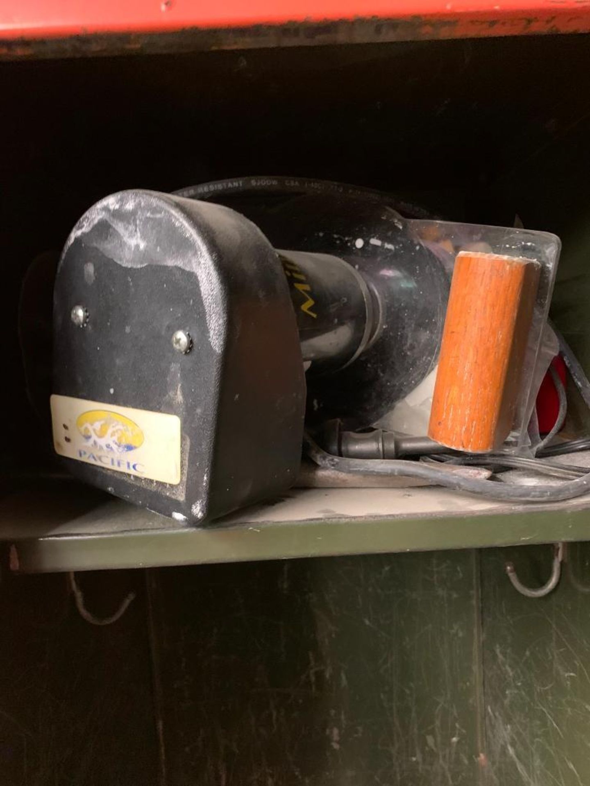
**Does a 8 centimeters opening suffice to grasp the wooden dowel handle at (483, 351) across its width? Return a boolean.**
True

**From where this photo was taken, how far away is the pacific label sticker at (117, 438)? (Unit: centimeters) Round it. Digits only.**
39

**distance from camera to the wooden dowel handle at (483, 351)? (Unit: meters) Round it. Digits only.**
0.42

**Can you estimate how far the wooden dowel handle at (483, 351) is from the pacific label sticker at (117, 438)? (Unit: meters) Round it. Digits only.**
0.21

